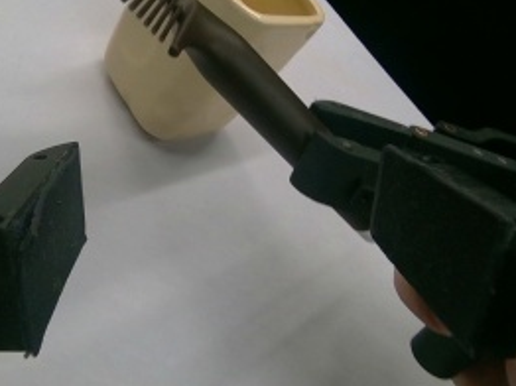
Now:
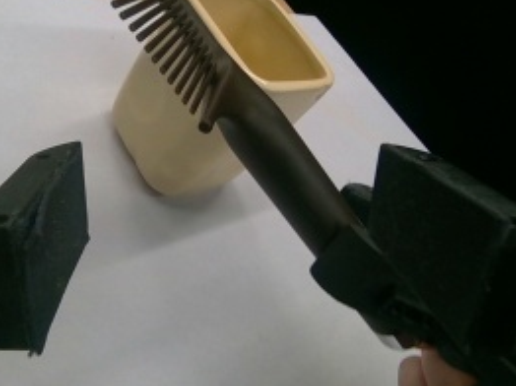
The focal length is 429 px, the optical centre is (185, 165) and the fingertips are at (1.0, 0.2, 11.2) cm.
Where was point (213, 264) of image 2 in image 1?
[209, 206]
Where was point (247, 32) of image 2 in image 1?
out of view
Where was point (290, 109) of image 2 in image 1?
[280, 44]
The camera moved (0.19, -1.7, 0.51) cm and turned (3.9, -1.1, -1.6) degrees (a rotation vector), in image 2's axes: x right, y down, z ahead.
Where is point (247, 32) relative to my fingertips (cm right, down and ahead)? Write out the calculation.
Match in image 1: out of view, so can't triangulate
Depth by eye ≈ 28.2 cm
Right of the camera = (x − centre x) × depth / focal length = (247 − 185) × 28.2 / 429 = 4.1 cm
Down from the camera = (y − centre y) × depth / focal length = (32 − 165) × 28.2 / 429 = -8.7 cm
From the fingertips = (right, down, depth) − fingertips = (4.1, -8.7, 28.2) − (1.0, 0.2, 11.2) = (3.1, -8.9, 17.0) cm
Between the fingers? no
